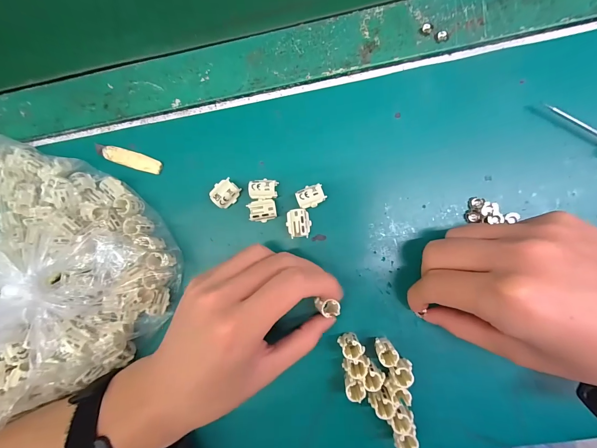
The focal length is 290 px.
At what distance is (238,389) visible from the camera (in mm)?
189

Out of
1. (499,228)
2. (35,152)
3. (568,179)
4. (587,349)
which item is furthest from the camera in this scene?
(35,152)

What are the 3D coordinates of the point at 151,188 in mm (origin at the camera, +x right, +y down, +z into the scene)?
(-127, -31, 249)

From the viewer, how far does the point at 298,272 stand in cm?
18.0

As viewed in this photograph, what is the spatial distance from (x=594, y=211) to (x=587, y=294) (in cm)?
13.6

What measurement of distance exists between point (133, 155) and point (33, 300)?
0.129m

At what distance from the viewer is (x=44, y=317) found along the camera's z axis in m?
0.184

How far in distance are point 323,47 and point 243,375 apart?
0.843ft

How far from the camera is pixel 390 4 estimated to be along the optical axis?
0.778ft

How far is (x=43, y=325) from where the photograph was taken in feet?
0.613

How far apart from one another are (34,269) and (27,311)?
0.027 meters

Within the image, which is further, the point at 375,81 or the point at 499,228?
the point at 375,81

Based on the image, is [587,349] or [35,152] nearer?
[587,349]

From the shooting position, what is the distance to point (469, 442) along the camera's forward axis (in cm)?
22.2

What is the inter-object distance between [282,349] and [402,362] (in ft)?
0.306

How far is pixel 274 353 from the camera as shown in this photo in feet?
0.650

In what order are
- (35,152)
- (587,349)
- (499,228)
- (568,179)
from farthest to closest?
1. (35,152)
2. (568,179)
3. (499,228)
4. (587,349)

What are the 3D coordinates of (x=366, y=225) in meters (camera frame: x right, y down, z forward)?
(0.057, 0.001, 0.239)

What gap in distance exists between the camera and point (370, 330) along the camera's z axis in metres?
0.235

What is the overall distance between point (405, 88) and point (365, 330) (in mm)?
200

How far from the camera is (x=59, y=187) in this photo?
0.734ft

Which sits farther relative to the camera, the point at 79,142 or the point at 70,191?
the point at 79,142

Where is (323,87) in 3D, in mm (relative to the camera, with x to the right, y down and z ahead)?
(22, -116, 244)
